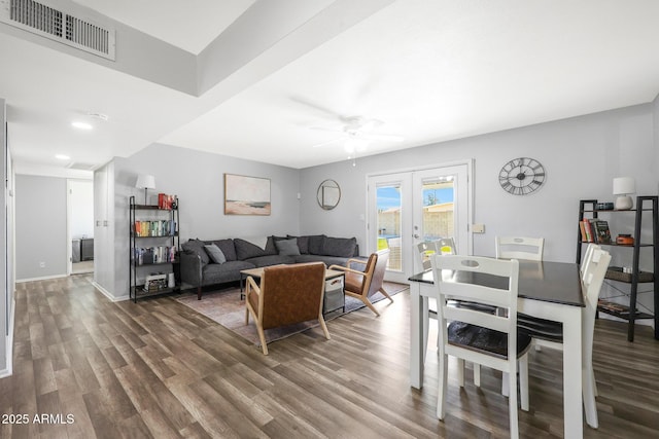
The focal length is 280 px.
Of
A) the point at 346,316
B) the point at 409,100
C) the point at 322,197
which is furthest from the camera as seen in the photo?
the point at 322,197

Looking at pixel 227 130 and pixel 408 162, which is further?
pixel 408 162

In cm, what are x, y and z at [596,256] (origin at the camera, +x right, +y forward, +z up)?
(168, 177, -23)

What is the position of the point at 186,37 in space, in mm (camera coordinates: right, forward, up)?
(-1047, 2068, 1338)

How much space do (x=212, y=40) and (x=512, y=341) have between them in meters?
2.78

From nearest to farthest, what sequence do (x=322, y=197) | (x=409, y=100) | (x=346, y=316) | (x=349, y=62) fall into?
(x=349, y=62)
(x=409, y=100)
(x=346, y=316)
(x=322, y=197)

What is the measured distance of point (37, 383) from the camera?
2.16m

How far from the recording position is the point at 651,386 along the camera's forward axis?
2049 millimetres

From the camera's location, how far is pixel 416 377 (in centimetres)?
204

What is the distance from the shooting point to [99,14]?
1.78 meters

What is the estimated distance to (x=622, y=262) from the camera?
3.32 meters

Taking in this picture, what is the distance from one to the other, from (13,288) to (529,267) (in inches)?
288

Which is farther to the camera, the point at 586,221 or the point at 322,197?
the point at 322,197

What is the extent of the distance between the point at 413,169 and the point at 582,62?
2.87 m

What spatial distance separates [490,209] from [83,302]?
20.7ft

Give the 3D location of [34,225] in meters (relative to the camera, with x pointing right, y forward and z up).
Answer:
(-6.06, 5.79, -0.13)

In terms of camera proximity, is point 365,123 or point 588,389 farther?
point 365,123

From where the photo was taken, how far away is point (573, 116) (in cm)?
361

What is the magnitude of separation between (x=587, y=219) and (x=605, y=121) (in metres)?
1.23

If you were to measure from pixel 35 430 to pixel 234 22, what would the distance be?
2839 mm

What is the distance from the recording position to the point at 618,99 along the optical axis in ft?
10.1

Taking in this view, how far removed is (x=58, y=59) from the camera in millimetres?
1740

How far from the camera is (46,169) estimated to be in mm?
5617
